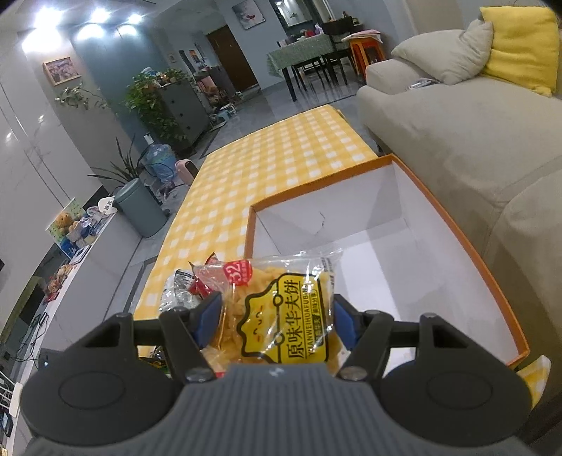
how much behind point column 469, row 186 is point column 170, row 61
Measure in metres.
Estimated 3.24 m.
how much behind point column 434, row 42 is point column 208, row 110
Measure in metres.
Estimated 3.34 m.
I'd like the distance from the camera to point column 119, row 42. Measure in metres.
It's 2.34 m away.
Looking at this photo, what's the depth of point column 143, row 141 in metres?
Point column 143, row 141 sits about 2.57 m away.
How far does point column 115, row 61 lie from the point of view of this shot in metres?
I'd estimate 2.26 m.
